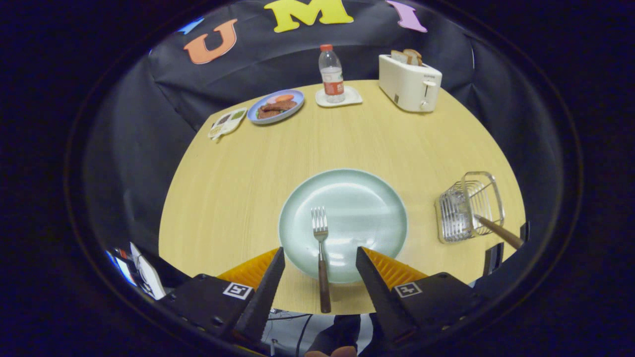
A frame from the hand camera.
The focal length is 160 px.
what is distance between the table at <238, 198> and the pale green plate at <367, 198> Roughly 0.251 m.
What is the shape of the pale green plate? It is round.
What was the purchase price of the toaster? The photo cannot show that.
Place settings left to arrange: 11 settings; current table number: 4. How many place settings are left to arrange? There are 11 settings left to arrange.
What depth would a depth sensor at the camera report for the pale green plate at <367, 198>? The camera is 0.252 m from the pale green plate at <367, 198>.
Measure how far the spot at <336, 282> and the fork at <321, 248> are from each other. It comes to 0.065 m.
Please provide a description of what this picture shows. A two-jawed gripper faces a wooden table holding a pale green plate with a fork, a wire basket, a white toaster, a bottle and a plate of food, with colourful letters on a dark cloth behind.
